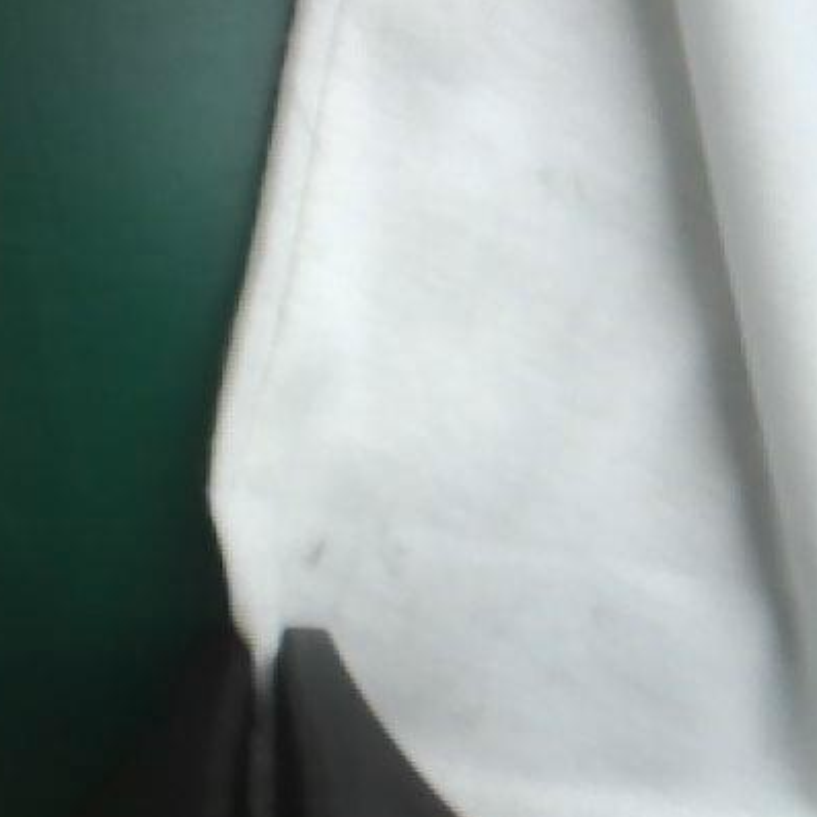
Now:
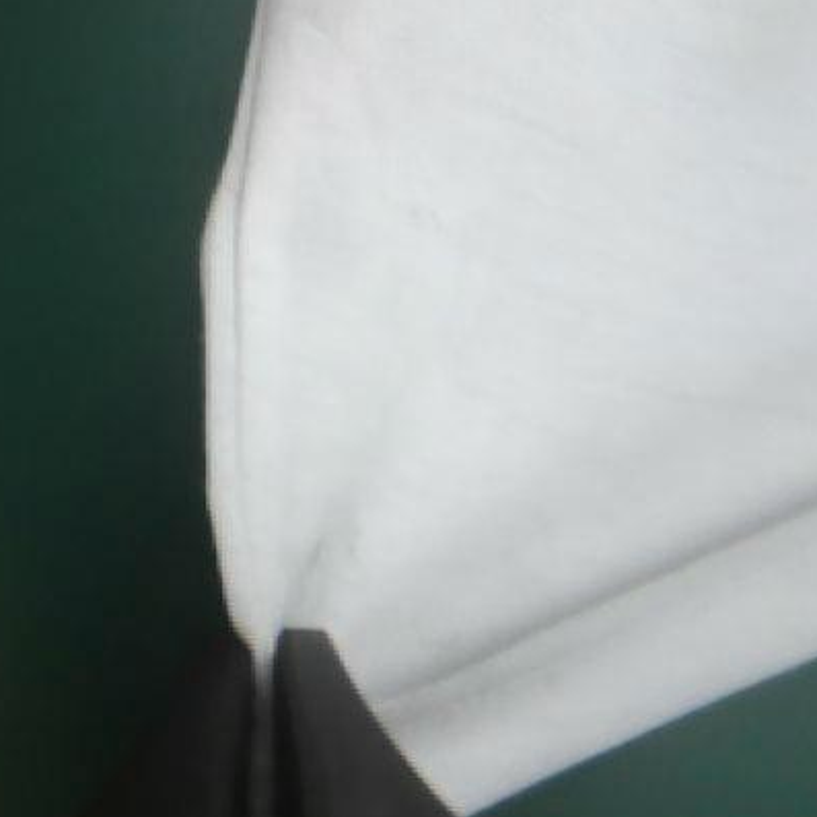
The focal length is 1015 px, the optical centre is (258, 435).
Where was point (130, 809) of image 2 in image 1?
on the gripper
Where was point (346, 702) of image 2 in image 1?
on the gripper
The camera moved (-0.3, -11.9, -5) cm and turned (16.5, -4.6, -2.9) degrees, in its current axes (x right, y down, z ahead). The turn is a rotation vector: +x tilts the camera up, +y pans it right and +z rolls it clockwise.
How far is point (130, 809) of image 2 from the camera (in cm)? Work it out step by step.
Same point in image 1: it moves with the camera, so can't triangulate
Depth: about 7.9 cm
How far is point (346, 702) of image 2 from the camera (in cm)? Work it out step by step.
Same point in image 1: it moves with the camera, so can't triangulate
Depth: about 9.7 cm
